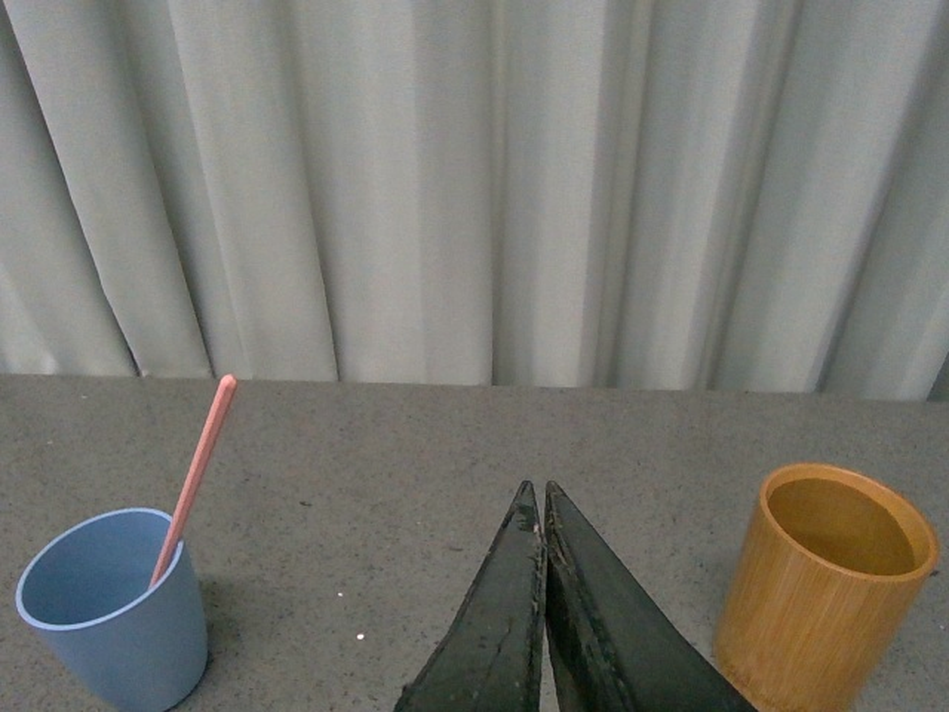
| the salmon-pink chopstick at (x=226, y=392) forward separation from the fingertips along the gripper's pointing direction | 16 cm |
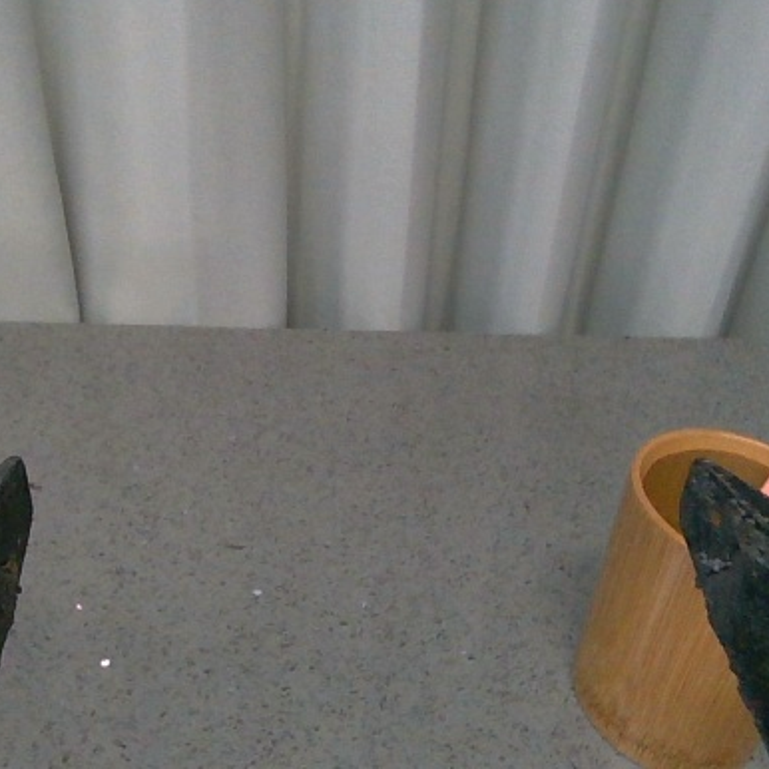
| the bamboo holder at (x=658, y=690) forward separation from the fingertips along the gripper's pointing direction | 12 cm |
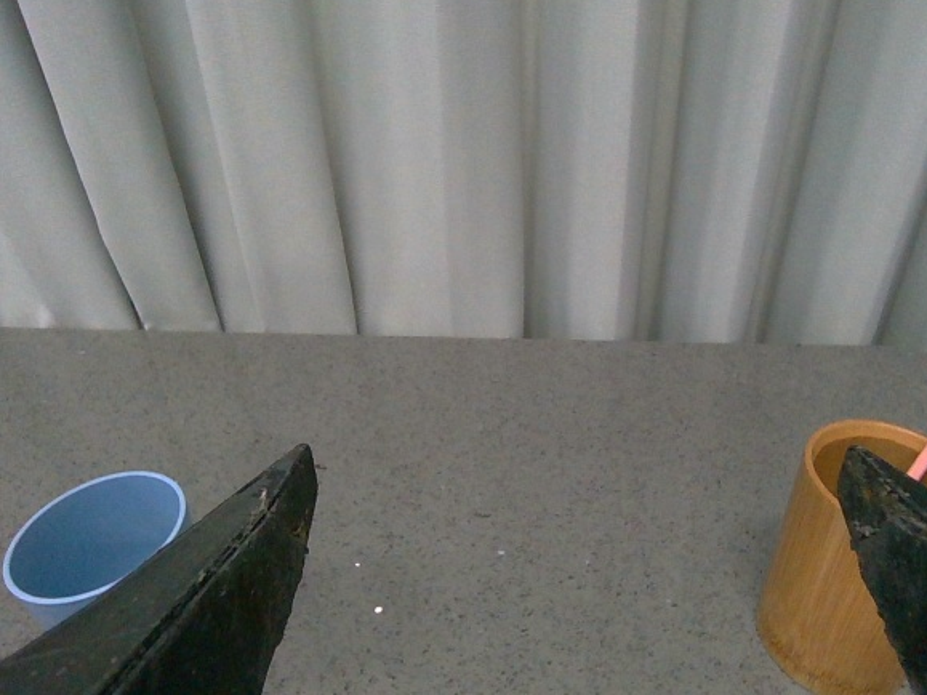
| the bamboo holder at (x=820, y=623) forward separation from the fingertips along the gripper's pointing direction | 12 cm |
